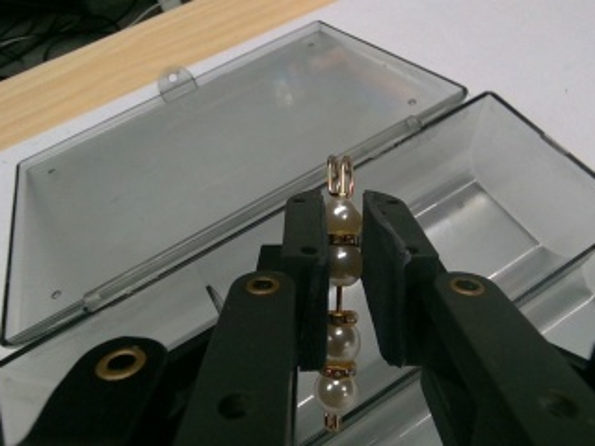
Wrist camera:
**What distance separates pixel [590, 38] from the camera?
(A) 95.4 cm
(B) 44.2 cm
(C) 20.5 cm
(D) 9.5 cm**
C

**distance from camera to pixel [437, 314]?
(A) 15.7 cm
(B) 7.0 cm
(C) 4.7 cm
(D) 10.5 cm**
B

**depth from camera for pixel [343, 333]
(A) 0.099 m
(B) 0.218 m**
A

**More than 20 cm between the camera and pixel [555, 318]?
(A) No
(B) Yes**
A

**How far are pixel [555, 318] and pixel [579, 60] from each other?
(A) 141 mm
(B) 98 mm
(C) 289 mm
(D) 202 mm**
A

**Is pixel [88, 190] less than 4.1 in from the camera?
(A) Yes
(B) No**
B

